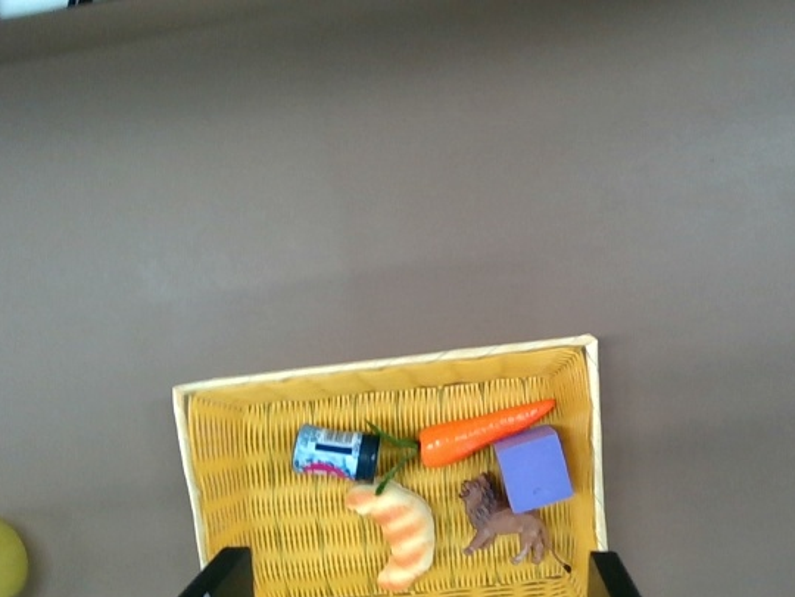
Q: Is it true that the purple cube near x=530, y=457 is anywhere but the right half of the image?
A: no
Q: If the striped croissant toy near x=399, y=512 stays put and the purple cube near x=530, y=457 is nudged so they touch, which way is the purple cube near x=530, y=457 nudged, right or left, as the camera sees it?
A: left
